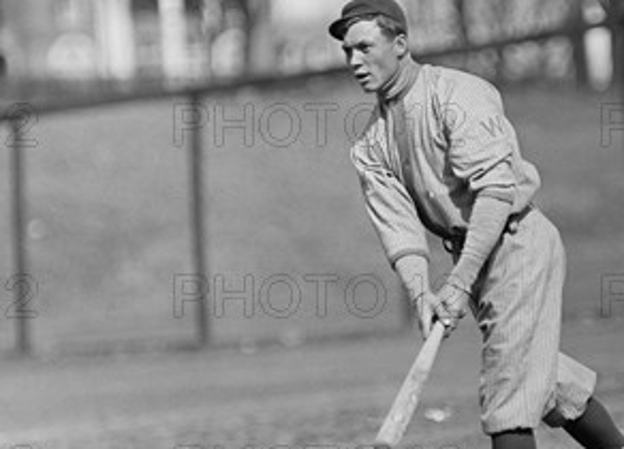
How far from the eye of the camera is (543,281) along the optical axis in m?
5.52

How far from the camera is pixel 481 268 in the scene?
5.43m

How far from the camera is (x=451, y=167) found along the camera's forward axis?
5.43 meters

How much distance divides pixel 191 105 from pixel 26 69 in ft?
140

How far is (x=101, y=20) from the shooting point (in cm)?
6655

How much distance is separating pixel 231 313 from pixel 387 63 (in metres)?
16.3

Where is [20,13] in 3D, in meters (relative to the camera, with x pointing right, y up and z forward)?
(-8.35, 6.03, 53.80)

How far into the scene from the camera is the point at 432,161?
5501 mm

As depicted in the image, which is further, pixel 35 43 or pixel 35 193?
pixel 35 43

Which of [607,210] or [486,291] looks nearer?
[486,291]

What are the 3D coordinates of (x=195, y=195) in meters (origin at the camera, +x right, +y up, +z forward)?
(-1.01, 0.25, 16.24)

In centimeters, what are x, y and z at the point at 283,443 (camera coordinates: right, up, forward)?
(-15, -111, 944)

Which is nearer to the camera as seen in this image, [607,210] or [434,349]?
[434,349]

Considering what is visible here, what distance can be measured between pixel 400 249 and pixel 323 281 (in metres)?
18.5

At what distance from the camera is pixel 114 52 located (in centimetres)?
6597

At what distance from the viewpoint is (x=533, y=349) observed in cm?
545

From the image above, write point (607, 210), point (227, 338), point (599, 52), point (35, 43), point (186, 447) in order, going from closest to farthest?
point (186, 447), point (227, 338), point (607, 210), point (599, 52), point (35, 43)

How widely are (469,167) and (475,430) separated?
4127mm

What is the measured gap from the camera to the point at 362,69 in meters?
5.48

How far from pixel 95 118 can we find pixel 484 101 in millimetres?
26132

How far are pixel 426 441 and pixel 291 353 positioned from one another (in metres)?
6.15

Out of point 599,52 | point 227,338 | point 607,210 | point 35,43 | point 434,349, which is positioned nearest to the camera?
point 434,349

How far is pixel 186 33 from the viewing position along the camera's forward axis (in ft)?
194
